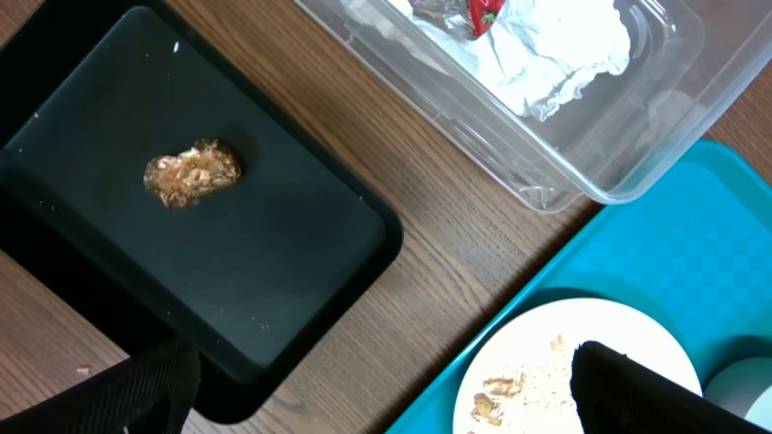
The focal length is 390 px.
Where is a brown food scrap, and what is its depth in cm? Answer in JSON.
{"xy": [188, 175], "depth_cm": 27.2}
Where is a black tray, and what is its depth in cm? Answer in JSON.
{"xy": [237, 271], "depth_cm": 29.6}
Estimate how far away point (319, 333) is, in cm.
29.6
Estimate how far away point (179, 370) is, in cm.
8.7
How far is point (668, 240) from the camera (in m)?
0.31
